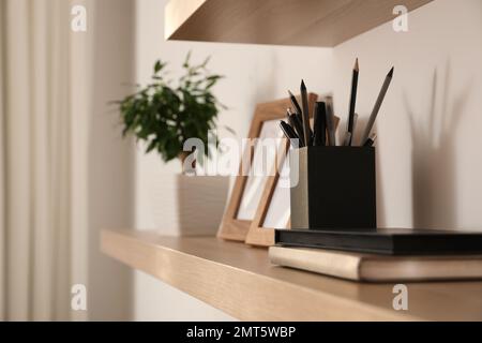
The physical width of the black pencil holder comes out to 0.09 m.
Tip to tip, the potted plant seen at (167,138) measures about 0.28 m.
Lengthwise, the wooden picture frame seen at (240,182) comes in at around 0.21 m.
